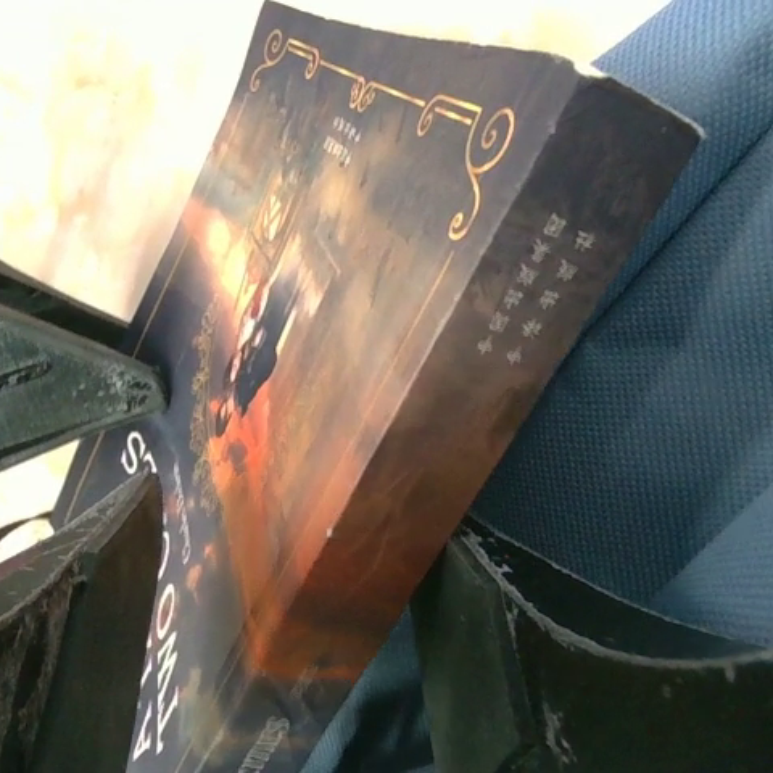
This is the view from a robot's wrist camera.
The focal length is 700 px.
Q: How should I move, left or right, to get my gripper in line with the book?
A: I'd say right.
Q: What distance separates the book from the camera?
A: I'd estimate 9.6 centimeters.
